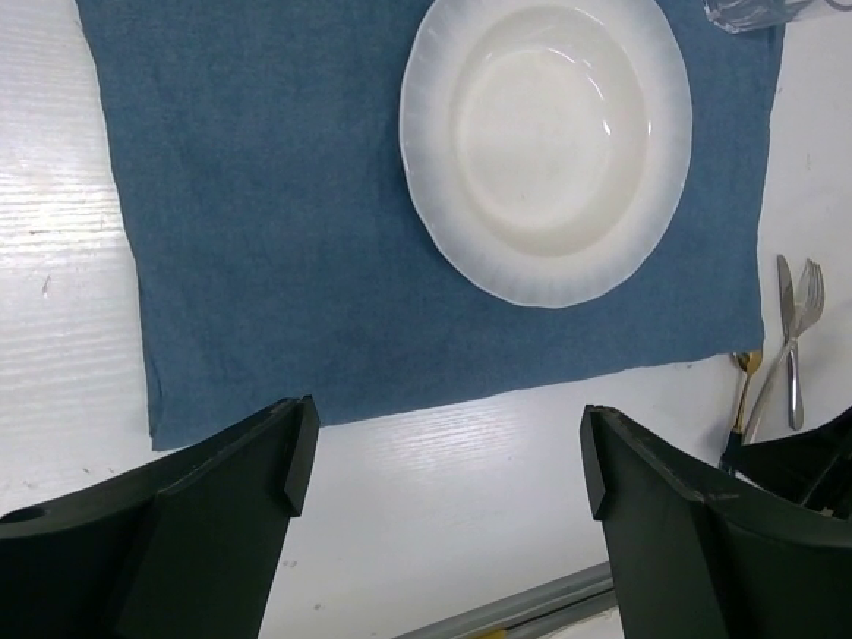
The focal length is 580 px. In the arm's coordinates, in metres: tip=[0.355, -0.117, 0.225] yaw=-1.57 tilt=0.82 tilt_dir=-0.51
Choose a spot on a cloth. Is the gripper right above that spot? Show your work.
Cloth: at (294, 276)
Going straight down, the gripper lands at: (293, 318)
Offset right in the picture ≈ 0.002 m
Offset up in the picture ≈ 0.024 m
Picture right, in the arm's axes = (cos(yaw), sin(yaw)) = (cos(-1.57), sin(-1.57)) = (0.001, -1.000)
Picture up, in the arm's axes = (-sin(yaw), cos(yaw)) = (1.000, 0.001)
Move = offset right · picture right + offset up · picture up = 0.002 · (0.001, -1.000) + 0.024 · (1.000, 0.001) = (0.024, -0.002) m
Target = tip + move = (0.355, -0.117) + (0.024, -0.002) = (0.379, -0.119) m
Length of the move = √(0.024² + (-0.002)²) = 0.024 m
Lined up (within 0.02 m)? 0.024 ≥ 0.02, so no
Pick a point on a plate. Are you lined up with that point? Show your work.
Plate: at (548, 112)
Going straight down, the gripper lands at: (293, 318)
Offset right in the picture ≈ 0.164 m
Offset up in the picture ≈ 0.125 m
Picture right, in the arm's axes = (cos(yaw), sin(yaw)) = (cos(-1.57), sin(-1.57)) = (0.001, -1.000)
Picture up, in the arm's axes = (-sin(yaw), cos(yaw)) = (1.000, 0.001)
Move = offset right · picture right + offset up · picture up = 0.164 · (0.001, -1.000) + 0.125 · (1.000, 0.001) = (0.125, -0.164) m
Target = tip + move = (0.355, -0.117) + (0.125, -0.164) = (0.480, -0.281) m
Length of the move = √(0.125² + (-0.164)²) = 0.206 m
Lined up (within 0.02 m)? 0.206 ≥ 0.02, so no
